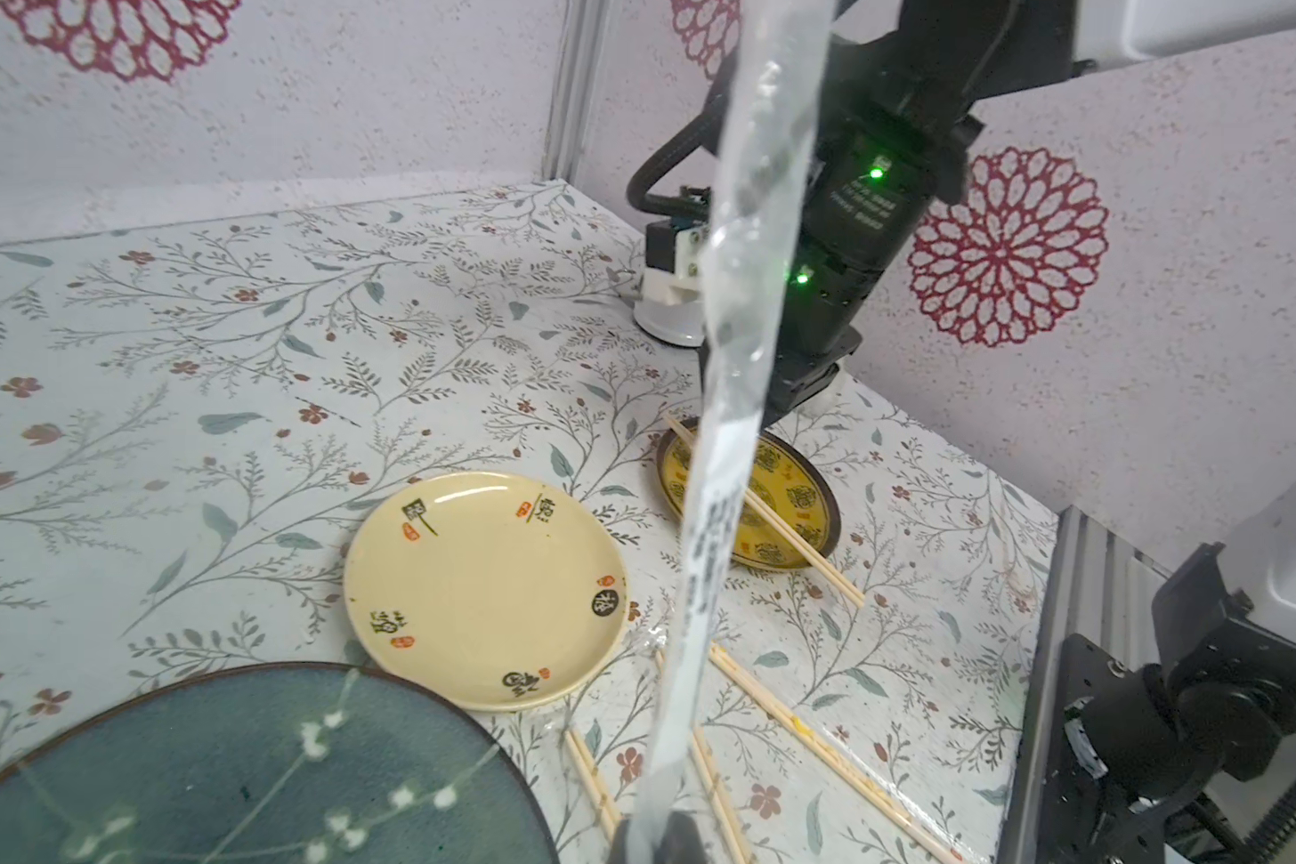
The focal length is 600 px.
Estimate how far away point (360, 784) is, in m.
0.241
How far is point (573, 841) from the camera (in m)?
0.264
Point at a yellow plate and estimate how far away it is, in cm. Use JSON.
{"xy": [482, 574], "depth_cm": 33.7}
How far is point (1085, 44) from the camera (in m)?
0.224
